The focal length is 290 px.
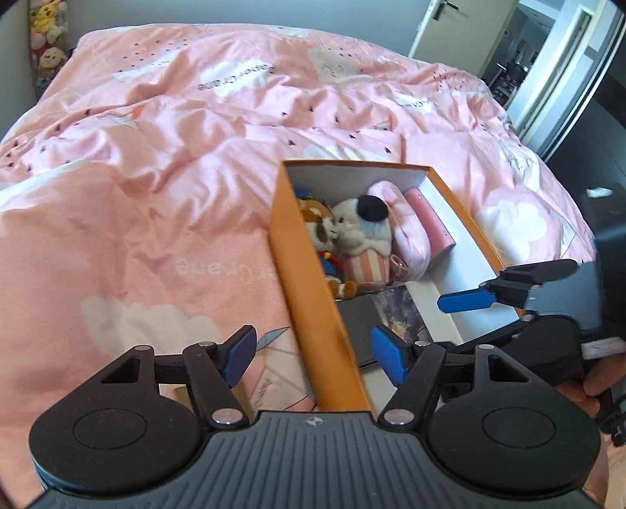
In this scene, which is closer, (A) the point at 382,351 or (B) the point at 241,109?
(A) the point at 382,351

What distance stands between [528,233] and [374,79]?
697mm

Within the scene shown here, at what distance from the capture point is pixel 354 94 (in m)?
0.635

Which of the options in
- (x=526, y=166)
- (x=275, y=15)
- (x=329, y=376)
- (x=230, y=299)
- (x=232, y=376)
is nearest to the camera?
(x=232, y=376)

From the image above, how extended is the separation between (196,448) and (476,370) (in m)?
0.080

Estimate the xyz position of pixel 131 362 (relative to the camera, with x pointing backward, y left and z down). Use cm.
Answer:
(-8.1, 6.2, 3.4)

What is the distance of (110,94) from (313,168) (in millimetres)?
484

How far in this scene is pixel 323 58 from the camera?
2.307 feet

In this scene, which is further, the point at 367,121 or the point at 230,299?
the point at 367,121

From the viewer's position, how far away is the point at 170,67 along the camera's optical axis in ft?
1.569

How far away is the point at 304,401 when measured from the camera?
0.873 ft

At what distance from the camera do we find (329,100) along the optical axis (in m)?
0.552

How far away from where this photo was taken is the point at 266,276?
0.324 m

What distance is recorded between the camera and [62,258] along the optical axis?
0.613 ft

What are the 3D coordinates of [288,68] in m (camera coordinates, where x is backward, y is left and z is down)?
(-0.570, 0.060, -0.448)

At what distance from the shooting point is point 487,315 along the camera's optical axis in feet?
1.011

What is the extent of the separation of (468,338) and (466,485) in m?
0.354

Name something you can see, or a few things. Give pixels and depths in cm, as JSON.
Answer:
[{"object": "bed", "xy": [157, 176], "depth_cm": 32.2}, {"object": "orange box", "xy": [313, 298], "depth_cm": 23.7}]
